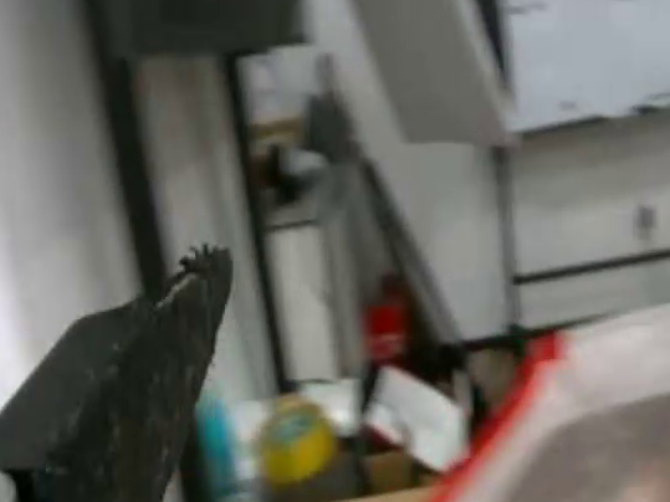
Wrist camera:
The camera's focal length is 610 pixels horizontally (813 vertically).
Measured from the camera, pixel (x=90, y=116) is 89.5 cm away.
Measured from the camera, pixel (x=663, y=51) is 239.7 cm away.
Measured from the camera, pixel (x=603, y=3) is 239.7 cm away.
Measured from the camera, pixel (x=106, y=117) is 79.3 cm away.
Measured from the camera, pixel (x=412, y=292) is 276.0 cm away.
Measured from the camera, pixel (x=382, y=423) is 183.7 cm away.
